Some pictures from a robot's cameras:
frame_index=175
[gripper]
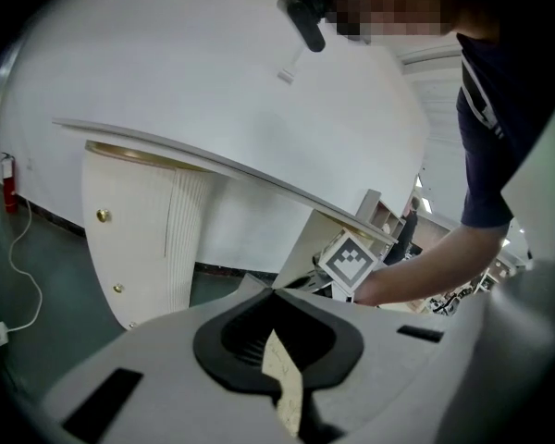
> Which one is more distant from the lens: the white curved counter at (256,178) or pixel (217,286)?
pixel (217,286)
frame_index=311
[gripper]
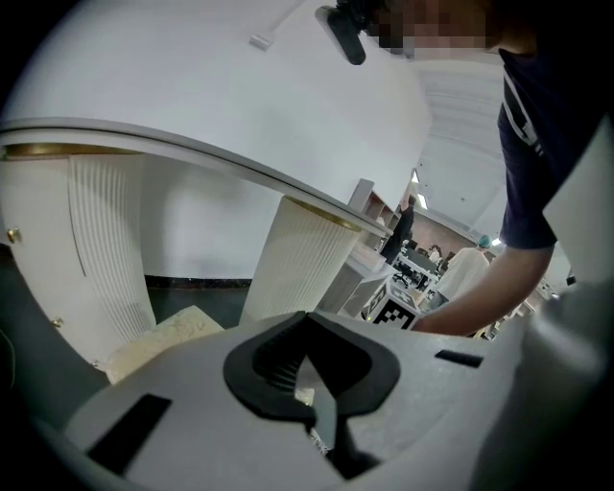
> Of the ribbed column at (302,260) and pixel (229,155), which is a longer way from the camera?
ribbed column at (302,260)
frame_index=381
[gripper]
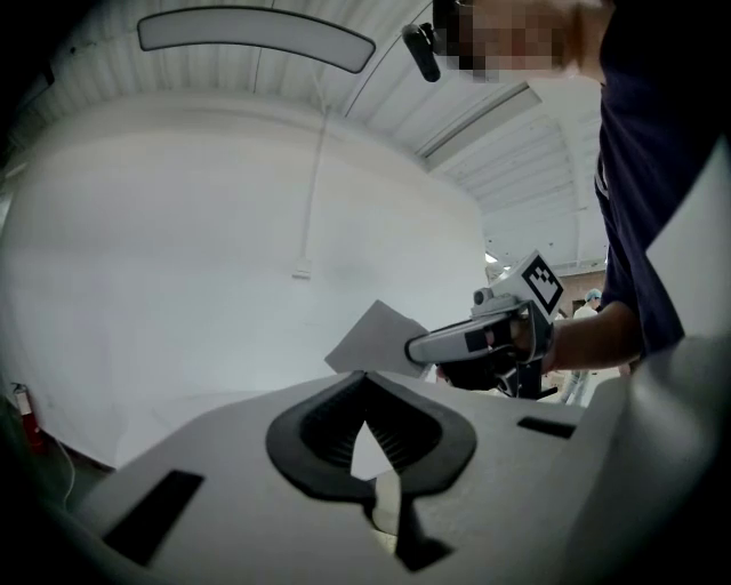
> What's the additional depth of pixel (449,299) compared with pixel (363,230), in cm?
34.0
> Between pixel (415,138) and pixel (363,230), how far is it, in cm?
110.3
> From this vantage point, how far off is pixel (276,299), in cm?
71.2
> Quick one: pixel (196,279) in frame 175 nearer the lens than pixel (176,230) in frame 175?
No.
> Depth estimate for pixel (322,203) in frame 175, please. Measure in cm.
30.1
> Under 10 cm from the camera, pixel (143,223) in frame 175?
No.
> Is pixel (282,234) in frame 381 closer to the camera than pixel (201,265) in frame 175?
Yes.
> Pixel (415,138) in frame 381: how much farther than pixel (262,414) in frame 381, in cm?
112.8
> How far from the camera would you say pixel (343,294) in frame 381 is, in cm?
86.7
